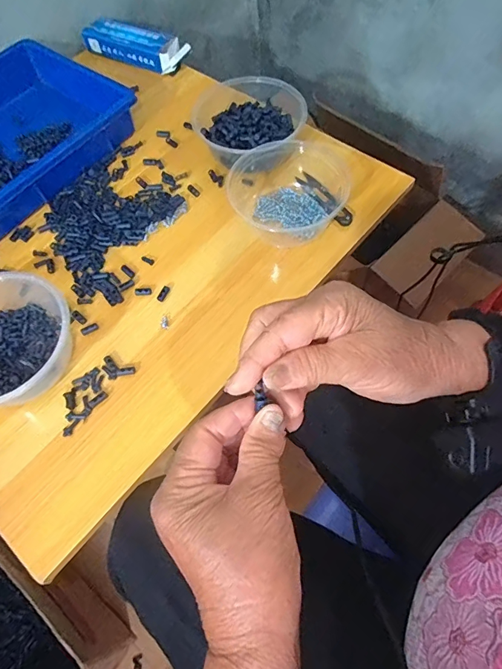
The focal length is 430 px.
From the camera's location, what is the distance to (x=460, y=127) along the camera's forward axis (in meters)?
0.881

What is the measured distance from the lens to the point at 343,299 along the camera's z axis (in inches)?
9.68

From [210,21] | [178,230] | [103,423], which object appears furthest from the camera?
[210,21]

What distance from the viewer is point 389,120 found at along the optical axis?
0.962 metres

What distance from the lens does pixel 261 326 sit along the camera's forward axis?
0.269 meters

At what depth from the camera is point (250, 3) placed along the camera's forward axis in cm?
94.9

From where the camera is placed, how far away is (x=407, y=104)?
0.908 meters

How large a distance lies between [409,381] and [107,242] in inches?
16.29

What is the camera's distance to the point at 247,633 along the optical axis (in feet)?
0.628

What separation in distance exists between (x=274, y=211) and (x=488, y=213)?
69.5cm

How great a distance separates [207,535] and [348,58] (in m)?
1.013

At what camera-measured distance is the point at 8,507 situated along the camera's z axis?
0.395 m

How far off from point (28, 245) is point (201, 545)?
46.9cm

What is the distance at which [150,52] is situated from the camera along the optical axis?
0.669m

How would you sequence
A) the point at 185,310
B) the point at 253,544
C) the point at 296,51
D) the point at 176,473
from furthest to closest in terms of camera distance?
1. the point at 296,51
2. the point at 185,310
3. the point at 176,473
4. the point at 253,544

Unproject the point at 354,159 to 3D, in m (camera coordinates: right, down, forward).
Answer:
(0.138, -0.233, 0.568)

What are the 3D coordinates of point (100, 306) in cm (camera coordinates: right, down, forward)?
(-17.2, -3.1, 48.8)

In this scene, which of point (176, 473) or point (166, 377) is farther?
point (166, 377)

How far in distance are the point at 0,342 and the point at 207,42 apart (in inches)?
31.49

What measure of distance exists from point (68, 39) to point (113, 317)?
1.783 ft

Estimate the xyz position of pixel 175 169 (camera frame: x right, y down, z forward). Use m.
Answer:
(-0.103, -0.225, 0.582)

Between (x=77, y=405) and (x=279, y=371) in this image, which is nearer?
(x=279, y=371)

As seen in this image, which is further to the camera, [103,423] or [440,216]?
[440,216]
